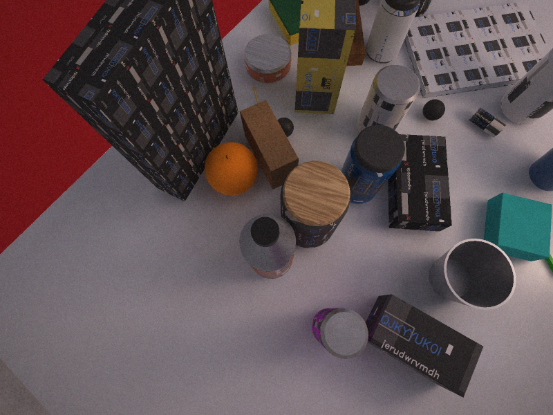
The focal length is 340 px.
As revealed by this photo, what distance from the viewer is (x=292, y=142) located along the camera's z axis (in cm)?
58.9

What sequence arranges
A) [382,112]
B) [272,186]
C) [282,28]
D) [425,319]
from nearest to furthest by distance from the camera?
[425,319], [382,112], [272,186], [282,28]

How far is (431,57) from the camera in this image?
0.613 metres

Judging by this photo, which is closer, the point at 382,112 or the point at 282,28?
the point at 382,112

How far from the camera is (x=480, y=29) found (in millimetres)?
628

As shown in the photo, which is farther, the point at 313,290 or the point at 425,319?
the point at 313,290

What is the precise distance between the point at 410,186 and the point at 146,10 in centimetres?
41.2

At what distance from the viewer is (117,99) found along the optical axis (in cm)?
31.6

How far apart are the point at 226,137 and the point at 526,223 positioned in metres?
0.488

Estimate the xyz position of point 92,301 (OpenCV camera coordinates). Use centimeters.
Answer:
(-28.1, 14.5, 51.9)

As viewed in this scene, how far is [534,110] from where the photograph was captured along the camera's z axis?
0.543m

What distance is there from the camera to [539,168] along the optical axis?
0.535m

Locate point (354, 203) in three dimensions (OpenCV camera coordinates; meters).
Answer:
(0.126, -0.007, 0.546)

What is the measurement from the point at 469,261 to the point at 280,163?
31.7 centimetres

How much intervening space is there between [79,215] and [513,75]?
78.4 cm

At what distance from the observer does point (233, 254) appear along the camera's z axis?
0.535m

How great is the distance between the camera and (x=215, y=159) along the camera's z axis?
1.645 feet

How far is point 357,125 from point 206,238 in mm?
320

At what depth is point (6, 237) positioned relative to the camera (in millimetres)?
1306

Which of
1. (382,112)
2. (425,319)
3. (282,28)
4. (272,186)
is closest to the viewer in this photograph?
(425,319)

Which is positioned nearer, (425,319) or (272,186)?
(425,319)

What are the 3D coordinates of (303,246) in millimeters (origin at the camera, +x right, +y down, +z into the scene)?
(41, 60, 522)

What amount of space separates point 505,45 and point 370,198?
15.79 inches
